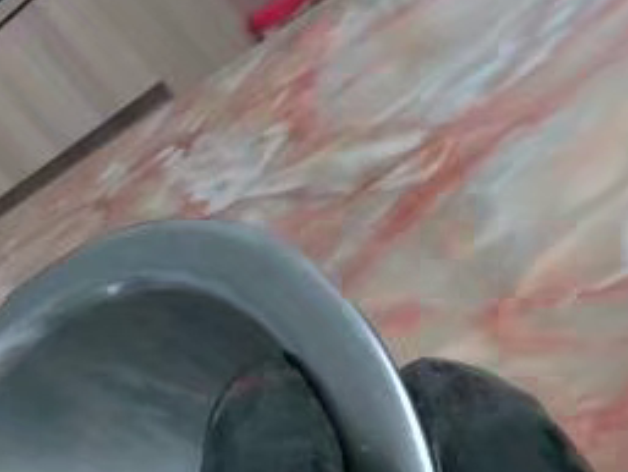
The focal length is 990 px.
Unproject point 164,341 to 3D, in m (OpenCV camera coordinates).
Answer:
(-0.020, 0.014, 0.127)

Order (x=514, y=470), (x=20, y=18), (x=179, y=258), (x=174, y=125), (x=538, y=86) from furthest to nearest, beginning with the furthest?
(x=20, y=18), (x=174, y=125), (x=538, y=86), (x=179, y=258), (x=514, y=470)

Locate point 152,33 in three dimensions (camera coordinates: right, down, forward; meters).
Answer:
(-0.178, -0.219, 1.089)

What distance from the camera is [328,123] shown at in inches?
23.08

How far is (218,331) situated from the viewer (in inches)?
4.59

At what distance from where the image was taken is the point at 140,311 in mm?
124

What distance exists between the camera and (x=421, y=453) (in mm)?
75

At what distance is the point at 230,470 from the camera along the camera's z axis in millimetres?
73

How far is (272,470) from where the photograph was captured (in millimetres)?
71

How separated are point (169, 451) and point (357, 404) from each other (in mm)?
66

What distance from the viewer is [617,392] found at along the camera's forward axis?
26.2 cm

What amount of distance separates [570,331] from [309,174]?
26.9 cm

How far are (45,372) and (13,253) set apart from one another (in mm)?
772

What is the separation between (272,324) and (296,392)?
1.4cm

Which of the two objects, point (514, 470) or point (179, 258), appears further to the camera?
point (179, 258)

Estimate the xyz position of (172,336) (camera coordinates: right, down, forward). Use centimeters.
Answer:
(-1.8, 1.3, 12.5)

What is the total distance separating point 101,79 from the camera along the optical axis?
43.04 inches

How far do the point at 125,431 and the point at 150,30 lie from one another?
99.3 centimetres

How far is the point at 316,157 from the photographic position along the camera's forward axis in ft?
1.825

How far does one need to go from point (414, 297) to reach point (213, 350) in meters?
0.250

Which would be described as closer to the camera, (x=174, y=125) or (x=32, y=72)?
(x=174, y=125)

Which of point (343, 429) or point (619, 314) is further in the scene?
point (619, 314)

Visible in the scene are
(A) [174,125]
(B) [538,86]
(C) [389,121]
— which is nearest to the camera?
(B) [538,86]
